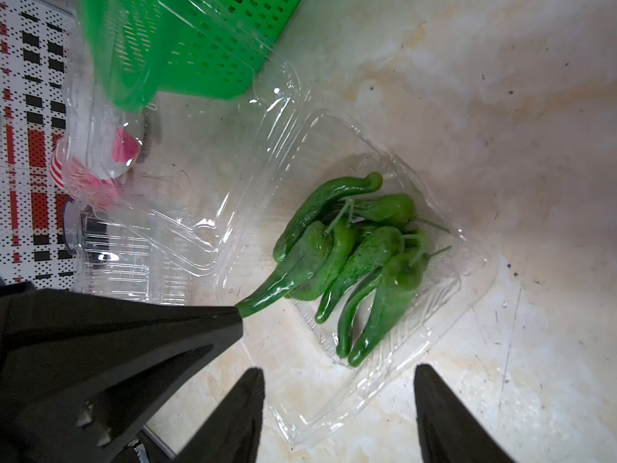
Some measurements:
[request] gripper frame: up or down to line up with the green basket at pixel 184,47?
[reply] up
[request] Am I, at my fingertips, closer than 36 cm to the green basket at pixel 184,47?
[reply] yes
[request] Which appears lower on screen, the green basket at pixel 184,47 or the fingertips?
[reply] the fingertips
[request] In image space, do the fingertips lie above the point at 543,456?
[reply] yes
